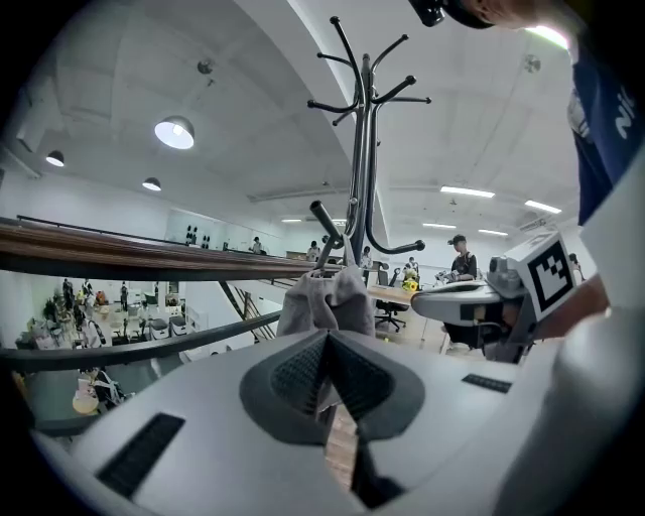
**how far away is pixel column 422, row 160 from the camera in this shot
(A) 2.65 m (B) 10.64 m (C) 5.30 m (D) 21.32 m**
(A) 2.65 m

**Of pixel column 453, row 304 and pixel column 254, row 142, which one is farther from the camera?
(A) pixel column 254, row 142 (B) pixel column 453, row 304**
(A) pixel column 254, row 142

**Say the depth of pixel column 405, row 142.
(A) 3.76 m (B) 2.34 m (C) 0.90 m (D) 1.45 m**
(B) 2.34 m

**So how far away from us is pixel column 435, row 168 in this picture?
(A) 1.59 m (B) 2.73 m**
(B) 2.73 m

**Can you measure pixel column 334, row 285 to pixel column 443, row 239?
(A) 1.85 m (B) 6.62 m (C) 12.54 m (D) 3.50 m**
(B) 6.62 m

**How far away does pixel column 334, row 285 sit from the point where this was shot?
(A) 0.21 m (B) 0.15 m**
(B) 0.15 m

